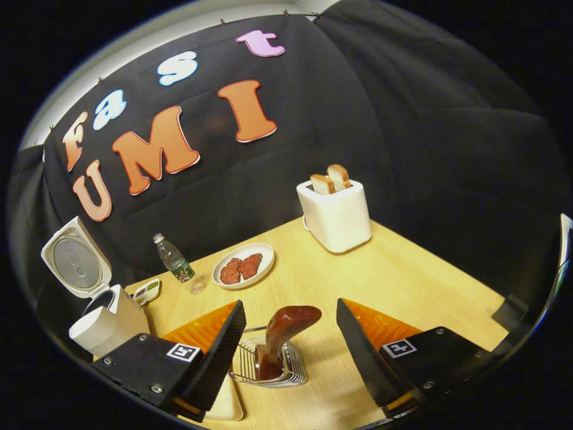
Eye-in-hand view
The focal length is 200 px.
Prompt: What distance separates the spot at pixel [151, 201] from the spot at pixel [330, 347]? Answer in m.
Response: About 0.821 meters.

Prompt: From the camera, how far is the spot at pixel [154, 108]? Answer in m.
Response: About 0.525 meters.

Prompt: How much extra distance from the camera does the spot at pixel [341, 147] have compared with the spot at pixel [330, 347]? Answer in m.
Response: About 0.508 meters.

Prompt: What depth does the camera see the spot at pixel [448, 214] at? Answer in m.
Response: About 0.551 meters.

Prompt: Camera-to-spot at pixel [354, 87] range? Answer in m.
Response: About 0.642 meters.

